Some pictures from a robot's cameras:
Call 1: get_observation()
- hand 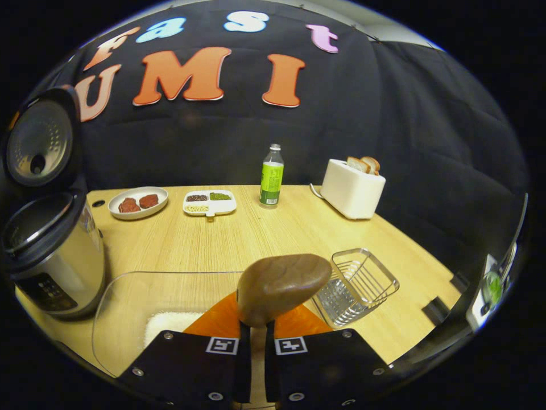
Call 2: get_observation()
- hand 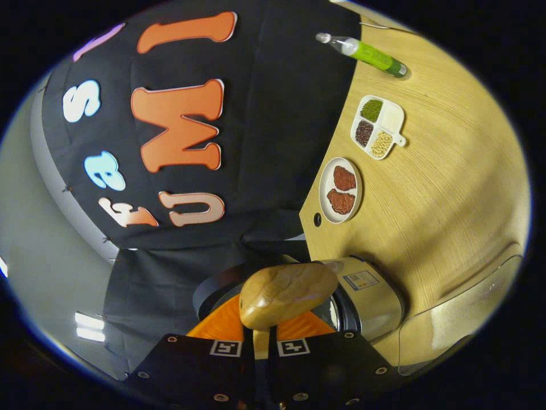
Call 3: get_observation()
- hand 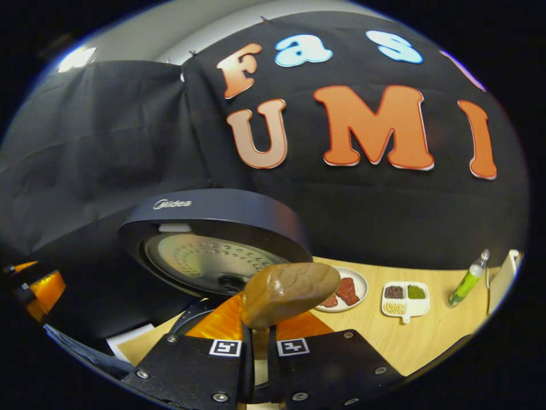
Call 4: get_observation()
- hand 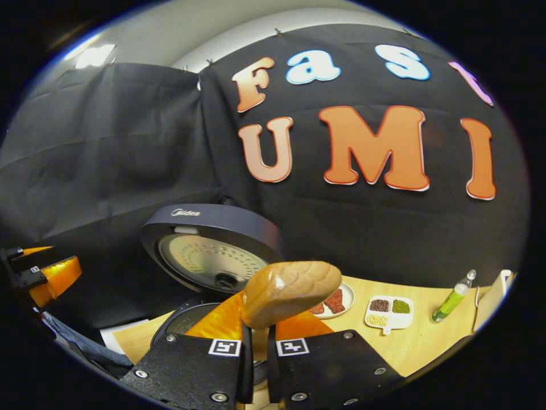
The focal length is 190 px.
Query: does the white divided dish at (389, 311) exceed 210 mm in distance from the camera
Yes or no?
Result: yes
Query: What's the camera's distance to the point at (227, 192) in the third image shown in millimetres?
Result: 132
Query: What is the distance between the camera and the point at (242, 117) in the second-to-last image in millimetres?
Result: 703
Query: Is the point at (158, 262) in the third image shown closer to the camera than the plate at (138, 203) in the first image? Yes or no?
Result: yes
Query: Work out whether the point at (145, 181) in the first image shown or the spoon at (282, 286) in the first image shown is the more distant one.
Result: point at (145, 181) in the first image shown
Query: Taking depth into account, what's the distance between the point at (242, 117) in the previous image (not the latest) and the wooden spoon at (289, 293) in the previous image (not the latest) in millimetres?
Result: 802
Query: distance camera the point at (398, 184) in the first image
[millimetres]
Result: 798
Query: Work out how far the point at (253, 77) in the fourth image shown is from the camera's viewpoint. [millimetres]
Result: 676
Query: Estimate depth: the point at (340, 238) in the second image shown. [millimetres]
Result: 592
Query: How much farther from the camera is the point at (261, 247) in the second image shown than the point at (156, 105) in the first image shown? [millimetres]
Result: 617
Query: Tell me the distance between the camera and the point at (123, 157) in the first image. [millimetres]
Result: 546
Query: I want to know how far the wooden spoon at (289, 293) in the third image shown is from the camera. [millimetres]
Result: 68
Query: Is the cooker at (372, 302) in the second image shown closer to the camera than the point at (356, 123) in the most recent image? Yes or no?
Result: yes
